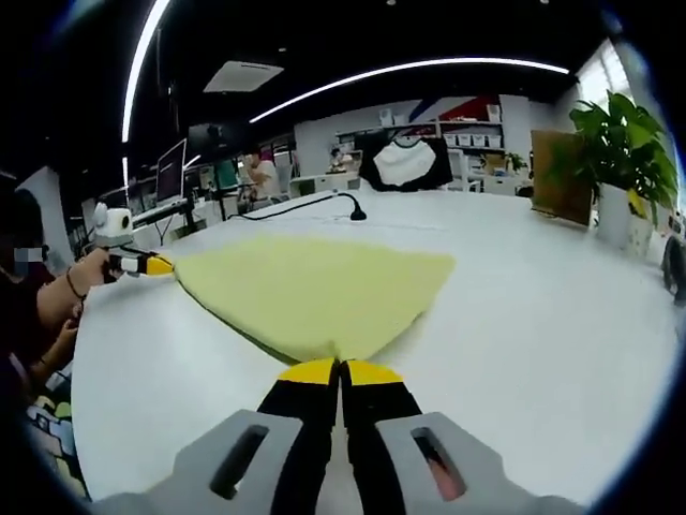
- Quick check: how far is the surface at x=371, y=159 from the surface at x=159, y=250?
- Taking depth into account, the surface at x=371, y=159 and the surface at x=159, y=250 are 40.5 inches apart.
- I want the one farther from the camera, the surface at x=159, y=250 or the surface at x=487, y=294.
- Given the surface at x=159, y=250 and the surface at x=487, y=294, the farther one from the lens is the surface at x=159, y=250.
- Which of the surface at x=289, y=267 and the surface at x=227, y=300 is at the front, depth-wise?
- Checking the surface at x=289, y=267 against the surface at x=227, y=300, the one with less depth is the surface at x=227, y=300.
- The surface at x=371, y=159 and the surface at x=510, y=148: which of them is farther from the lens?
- Out of the surface at x=371, y=159 and the surface at x=510, y=148, the one further from the camera is the surface at x=510, y=148.
